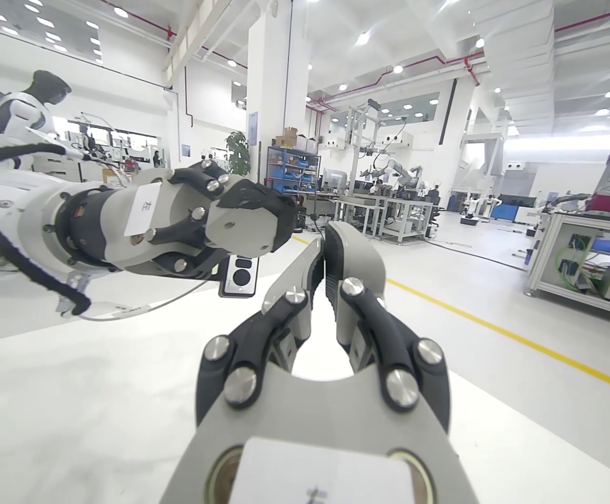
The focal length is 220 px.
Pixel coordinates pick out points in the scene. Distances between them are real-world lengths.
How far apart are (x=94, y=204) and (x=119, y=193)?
20mm

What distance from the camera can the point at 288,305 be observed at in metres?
0.08

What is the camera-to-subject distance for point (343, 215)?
181.96 inches

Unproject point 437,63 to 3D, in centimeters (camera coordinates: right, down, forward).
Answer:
(267.1, -404.1, 497.9)

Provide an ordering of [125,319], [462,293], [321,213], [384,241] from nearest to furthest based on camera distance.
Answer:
[125,319] → [462,293] → [384,241] → [321,213]

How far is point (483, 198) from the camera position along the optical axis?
5.58 metres

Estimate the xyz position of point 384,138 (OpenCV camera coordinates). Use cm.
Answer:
(168.0, -266.4, 577.6)

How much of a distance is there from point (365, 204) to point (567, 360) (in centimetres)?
307.7

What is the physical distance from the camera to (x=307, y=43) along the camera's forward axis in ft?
15.45

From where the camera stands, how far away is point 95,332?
0.35m

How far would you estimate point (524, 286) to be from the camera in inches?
101.59

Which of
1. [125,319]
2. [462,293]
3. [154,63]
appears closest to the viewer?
[125,319]

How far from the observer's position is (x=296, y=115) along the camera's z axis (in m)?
5.06

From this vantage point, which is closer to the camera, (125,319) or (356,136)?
(125,319)

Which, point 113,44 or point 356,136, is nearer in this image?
point 356,136

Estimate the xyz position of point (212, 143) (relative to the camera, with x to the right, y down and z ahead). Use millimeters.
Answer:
(-3162, -2623, 6044)

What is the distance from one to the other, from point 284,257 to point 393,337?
2.66m

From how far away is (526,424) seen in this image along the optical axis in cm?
29.0

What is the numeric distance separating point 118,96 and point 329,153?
5181 mm

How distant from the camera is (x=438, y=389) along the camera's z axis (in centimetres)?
5.9

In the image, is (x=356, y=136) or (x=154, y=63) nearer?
(x=356, y=136)

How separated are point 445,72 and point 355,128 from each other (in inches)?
119.55

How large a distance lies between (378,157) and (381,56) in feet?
8.25
